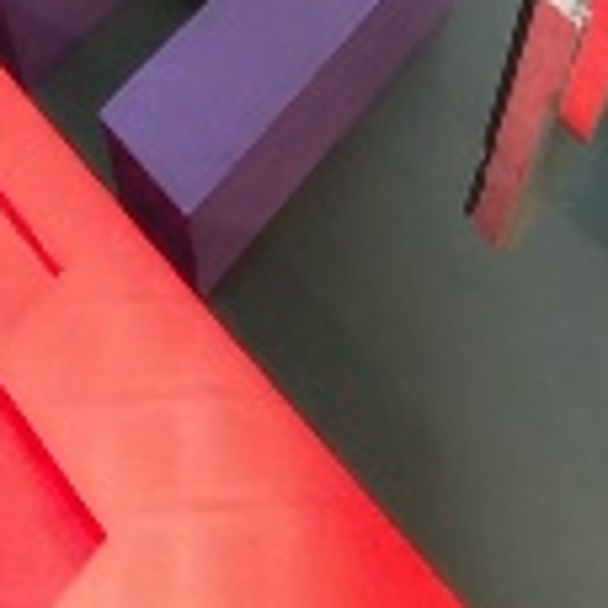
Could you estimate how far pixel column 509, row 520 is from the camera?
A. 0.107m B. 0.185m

B

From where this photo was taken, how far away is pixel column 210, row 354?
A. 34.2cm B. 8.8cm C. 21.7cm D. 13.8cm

D

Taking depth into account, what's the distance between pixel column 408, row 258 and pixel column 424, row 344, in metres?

0.017m

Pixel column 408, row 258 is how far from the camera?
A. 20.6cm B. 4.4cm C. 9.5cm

A

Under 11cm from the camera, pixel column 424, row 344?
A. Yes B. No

B

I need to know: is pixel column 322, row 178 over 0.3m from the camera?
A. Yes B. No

B

